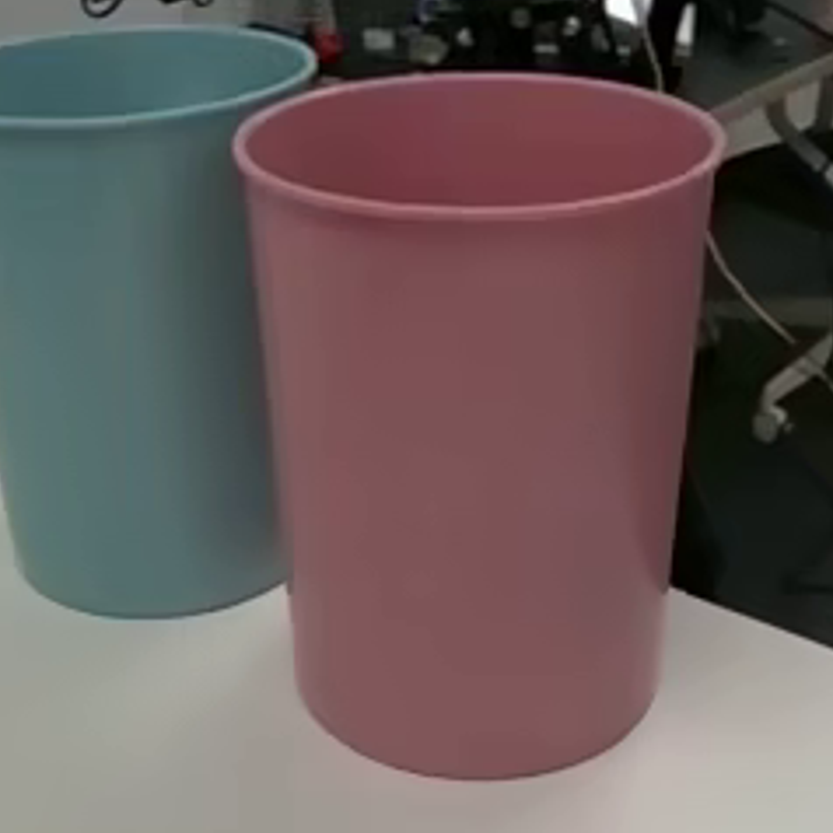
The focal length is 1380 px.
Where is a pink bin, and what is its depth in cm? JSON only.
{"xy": [477, 425], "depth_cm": 43.1}
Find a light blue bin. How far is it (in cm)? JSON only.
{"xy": [106, 320], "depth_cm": 53.1}
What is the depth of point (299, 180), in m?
0.506
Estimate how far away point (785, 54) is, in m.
1.972
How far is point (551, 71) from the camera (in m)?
1.065
